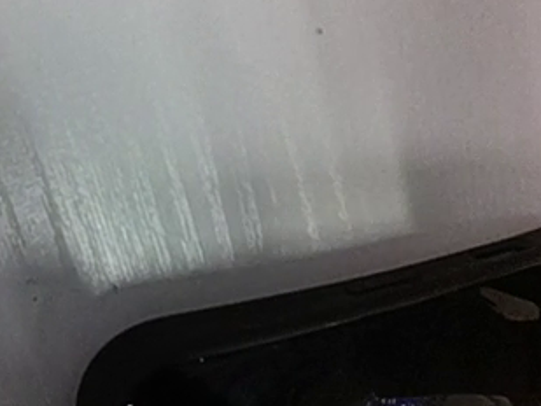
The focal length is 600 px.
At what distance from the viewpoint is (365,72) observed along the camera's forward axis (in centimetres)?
10.9

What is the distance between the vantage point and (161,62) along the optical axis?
8.7 cm

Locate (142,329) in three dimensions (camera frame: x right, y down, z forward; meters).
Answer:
(-0.020, 0.020, 0.092)

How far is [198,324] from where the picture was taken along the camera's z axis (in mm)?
96

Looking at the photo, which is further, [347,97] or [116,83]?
[347,97]

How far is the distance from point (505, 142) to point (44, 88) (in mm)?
108

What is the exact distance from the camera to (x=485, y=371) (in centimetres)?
14.0

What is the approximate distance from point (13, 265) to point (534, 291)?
120 mm

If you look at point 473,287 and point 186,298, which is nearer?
point 186,298

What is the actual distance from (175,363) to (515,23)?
0.363ft

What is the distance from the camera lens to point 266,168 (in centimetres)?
10.1

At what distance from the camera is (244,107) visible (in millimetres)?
96

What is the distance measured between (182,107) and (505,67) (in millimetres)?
85

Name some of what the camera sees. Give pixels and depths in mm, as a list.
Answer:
- phone case [352, 303]: 111 mm

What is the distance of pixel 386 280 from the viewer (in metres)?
0.119

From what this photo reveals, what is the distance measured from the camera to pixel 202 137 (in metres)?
0.093

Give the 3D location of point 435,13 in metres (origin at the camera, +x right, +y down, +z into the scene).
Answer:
(0.035, -0.039, 0.118)

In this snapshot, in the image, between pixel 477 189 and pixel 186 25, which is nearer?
pixel 186 25
